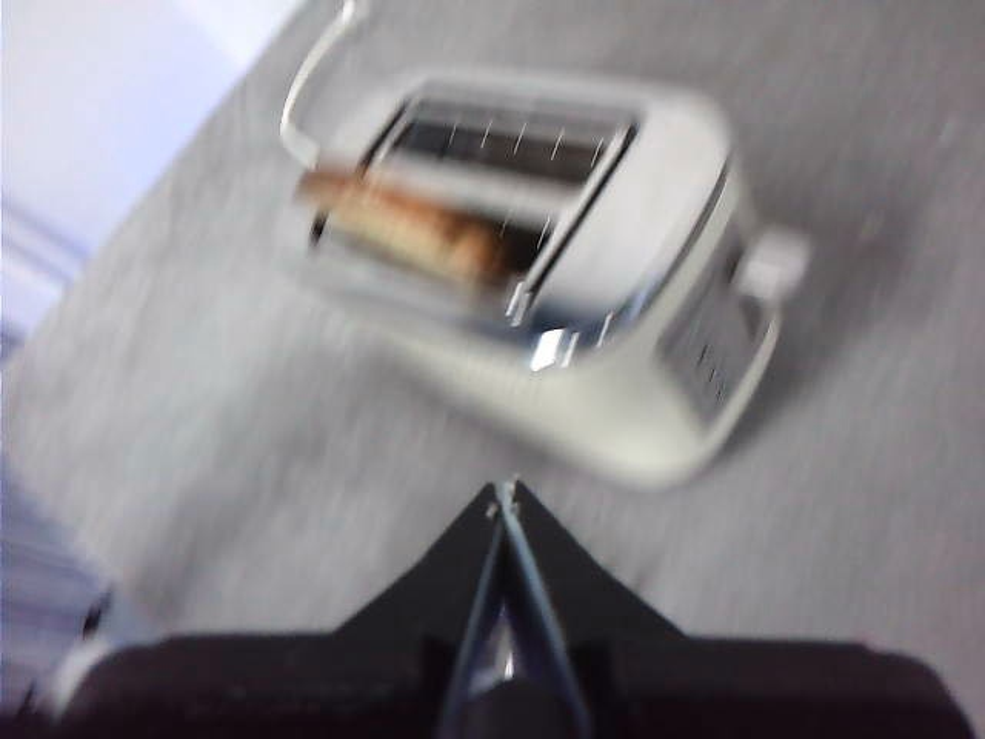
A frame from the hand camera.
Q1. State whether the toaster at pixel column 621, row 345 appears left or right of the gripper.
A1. Right.

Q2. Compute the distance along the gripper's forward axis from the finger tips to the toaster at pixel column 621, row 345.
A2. 6.1 inches.

